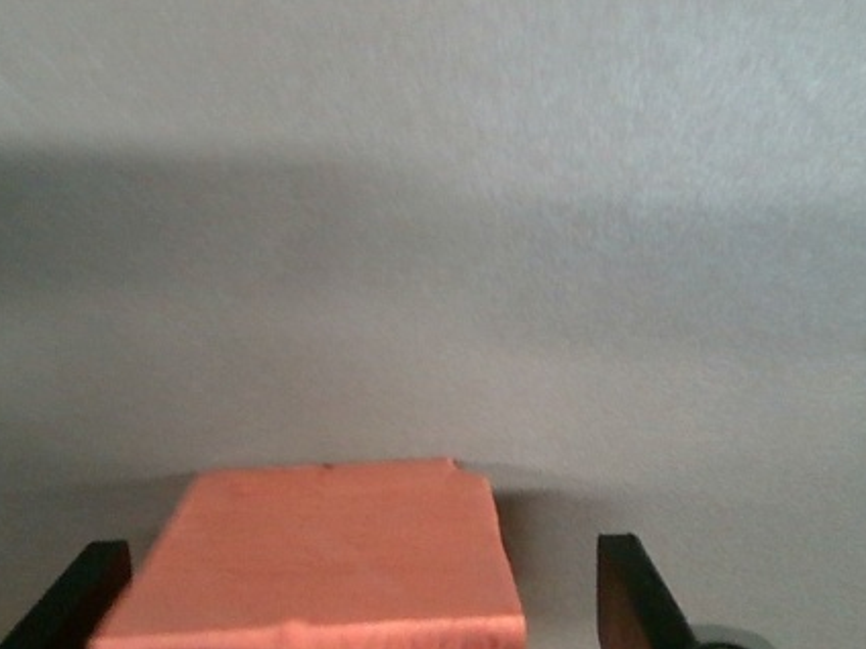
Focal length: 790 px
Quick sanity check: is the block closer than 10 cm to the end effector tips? Yes
